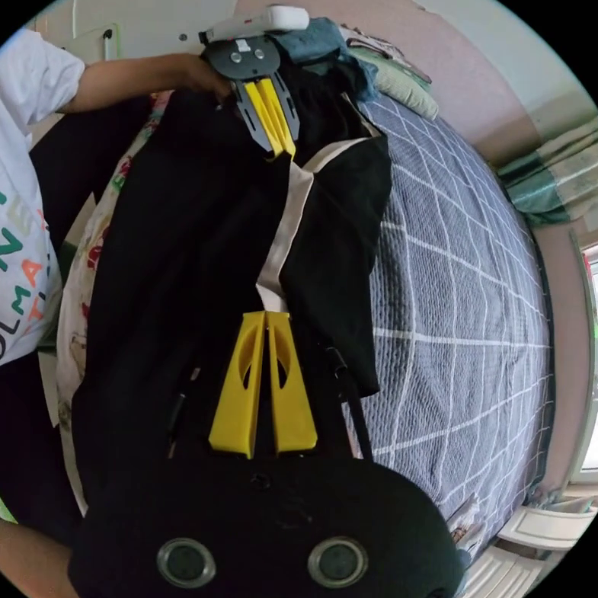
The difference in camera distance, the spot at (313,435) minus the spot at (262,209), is -16 cm.
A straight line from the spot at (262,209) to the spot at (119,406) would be 25 cm long.
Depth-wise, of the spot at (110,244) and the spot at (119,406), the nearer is the spot at (119,406).
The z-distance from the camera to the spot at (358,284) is 22 cm.
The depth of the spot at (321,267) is 20 cm.
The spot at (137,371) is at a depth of 15 cm.
